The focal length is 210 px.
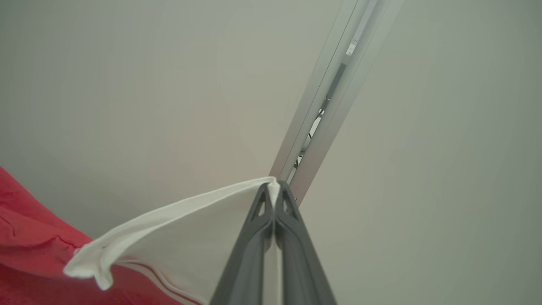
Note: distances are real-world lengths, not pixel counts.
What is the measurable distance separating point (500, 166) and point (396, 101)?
17.0cm

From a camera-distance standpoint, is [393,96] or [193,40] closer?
[393,96]

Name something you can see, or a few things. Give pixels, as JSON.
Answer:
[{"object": "white panel", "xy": [182, 237]}]

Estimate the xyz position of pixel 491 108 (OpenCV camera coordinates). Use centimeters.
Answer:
(30.0, -8.4, 26.8)

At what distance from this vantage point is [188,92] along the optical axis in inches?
14.75

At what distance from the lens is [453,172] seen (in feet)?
0.970

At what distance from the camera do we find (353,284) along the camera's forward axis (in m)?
0.370

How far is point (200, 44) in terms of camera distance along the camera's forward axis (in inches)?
13.76

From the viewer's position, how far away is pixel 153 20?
358mm

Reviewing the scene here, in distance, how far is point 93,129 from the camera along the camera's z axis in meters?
0.430

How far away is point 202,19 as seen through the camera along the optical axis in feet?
1.114

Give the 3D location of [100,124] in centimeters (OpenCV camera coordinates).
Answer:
(-35.1, -9.5, 42.5)

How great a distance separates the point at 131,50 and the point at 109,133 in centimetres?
17.2

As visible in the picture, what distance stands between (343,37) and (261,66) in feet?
0.422

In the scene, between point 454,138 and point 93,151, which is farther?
point 93,151

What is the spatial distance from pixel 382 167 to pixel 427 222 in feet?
0.359

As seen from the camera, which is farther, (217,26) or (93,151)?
(93,151)

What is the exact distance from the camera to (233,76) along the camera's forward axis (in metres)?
0.347
